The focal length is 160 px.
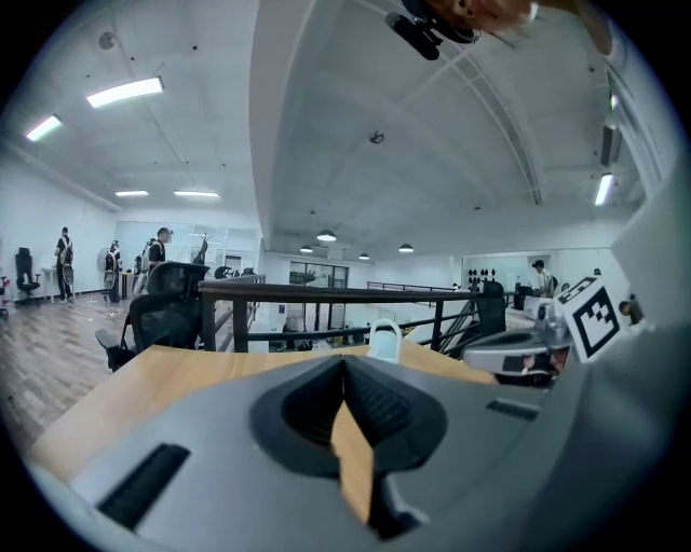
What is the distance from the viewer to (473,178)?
2.845 m

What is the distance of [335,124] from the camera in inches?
81.26

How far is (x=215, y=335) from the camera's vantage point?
619 millimetres

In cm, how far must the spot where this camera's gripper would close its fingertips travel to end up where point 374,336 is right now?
31.0

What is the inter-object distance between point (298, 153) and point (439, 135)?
2611mm

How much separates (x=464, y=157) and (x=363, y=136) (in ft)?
6.679

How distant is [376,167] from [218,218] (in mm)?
4418

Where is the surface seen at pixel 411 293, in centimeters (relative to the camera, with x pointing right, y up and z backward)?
(45.4, -12.8, -105.2)

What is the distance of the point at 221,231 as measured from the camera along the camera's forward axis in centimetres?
389.3

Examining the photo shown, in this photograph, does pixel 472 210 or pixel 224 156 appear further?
pixel 472 210

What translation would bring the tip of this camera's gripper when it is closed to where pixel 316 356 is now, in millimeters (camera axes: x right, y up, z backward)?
(-118, -268, -488)

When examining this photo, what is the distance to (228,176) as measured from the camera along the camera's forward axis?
3.272 metres

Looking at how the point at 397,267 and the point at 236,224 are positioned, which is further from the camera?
the point at 397,267

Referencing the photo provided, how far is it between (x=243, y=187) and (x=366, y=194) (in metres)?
3.479

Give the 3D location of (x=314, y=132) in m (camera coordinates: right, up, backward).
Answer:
(-0.511, 2.435, -2.213)

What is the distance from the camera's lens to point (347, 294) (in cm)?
82.4

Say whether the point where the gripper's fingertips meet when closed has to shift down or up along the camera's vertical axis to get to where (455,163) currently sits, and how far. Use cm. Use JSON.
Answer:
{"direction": "up", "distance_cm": 233.9}

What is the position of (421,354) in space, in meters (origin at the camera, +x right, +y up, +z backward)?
(0.344, -0.357, -0.650)

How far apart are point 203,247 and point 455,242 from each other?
23.512ft

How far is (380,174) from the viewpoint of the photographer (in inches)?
129.31

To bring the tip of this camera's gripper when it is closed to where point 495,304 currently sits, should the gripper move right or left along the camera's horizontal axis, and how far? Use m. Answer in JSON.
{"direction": "right", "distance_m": 1.529}

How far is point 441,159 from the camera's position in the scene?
8.317ft

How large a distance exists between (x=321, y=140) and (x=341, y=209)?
8.968 feet

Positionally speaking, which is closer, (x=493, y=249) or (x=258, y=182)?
(x=258, y=182)

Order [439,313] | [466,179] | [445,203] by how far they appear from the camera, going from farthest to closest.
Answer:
[445,203], [466,179], [439,313]

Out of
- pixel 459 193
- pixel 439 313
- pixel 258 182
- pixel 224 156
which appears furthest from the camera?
pixel 459 193

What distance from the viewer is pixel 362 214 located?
5.329 m
